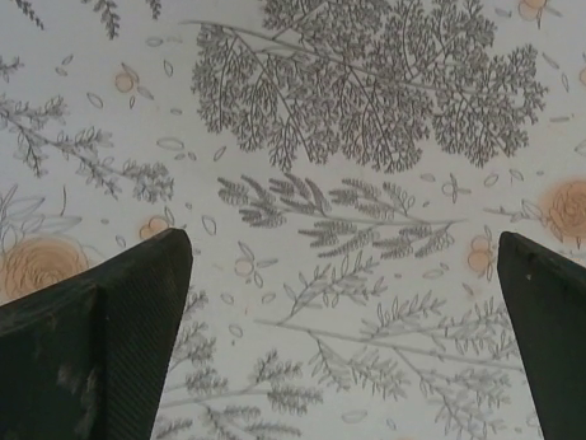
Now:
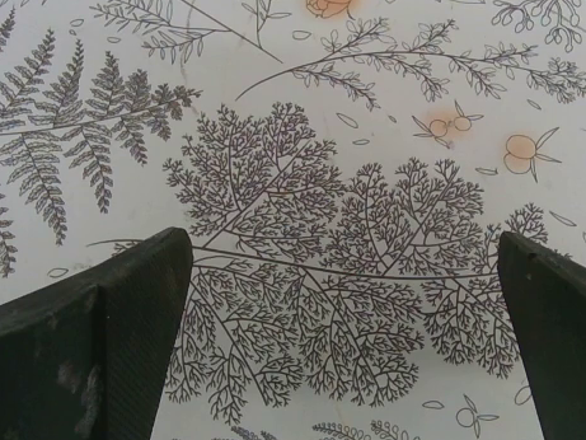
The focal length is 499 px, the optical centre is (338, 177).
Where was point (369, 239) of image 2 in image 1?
[402, 52]
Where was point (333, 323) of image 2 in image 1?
[366, 111]
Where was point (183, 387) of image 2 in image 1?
[251, 141]
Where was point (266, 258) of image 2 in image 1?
[321, 55]
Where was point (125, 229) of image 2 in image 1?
[210, 14]
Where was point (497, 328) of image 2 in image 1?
[483, 133]
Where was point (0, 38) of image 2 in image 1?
out of view
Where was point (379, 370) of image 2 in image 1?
[394, 149]
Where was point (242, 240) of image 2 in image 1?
[304, 38]
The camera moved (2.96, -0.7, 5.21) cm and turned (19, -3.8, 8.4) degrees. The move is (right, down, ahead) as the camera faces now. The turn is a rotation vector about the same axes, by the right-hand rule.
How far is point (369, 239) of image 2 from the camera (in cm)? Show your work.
Same point in image 1: (402, 52)
Lens distortion: small
Without the rotation = (402, 52) rotated by (-19, 3.8, -8.4) degrees = (427, 209)
Disparity in x = 427 - 369 = 58 px
Pixels from centre = 427 - 338 = 89 px
Depth = (focal length * move right - pixels from centre * move ahead) / disparity = (499 * 2.96 - 89 * 5.21) / 58 = (1477.04 - 463.69) / 58 = 1013.35 / 58 = 17.5 cm
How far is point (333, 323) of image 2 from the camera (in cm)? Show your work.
Same point in image 1: (366, 111)
Lens distortion: small
Without the rotation = (366, 111) rotated by (-19, 3.8, -8.4) degrees = (402, 272)
Disparity in x = 402 - 333 = 69 px
Pixels from centre = 402 - 338 = 64 px
Depth = (focal length * move right - pixels from centre * move ahead) / disparity = (499 * 2.96 - 64 * 5.21) / 69 = (1477.04 - 333.44) / 69 = 1143.6 / 69 = 16.6 cm
